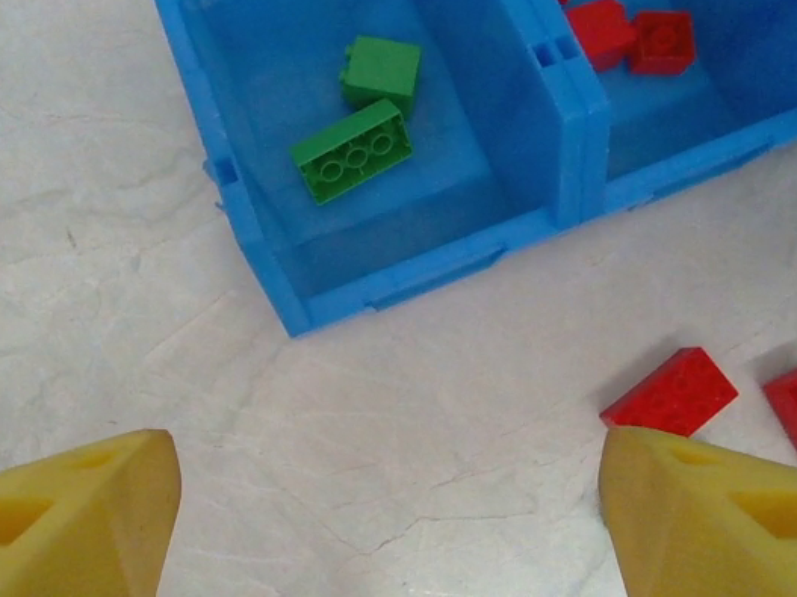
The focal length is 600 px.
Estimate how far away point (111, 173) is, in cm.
35.5
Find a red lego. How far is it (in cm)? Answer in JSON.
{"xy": [685, 392], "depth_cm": 30.8}
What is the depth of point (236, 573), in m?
0.306
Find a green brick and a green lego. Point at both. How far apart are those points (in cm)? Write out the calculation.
Green brick: pixel (366, 142), depth ≈ 33.3 cm
Green lego: pixel (380, 71), depth ≈ 33.3 cm
Offset across the image ≈ 4.1 cm
Depth offset = 33.3 − 33.3 = 0.0 cm
Distance = √(offset across the image² + depth offset²) = √(4.1² + 0.0²) = 4.1 cm
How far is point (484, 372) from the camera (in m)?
0.331
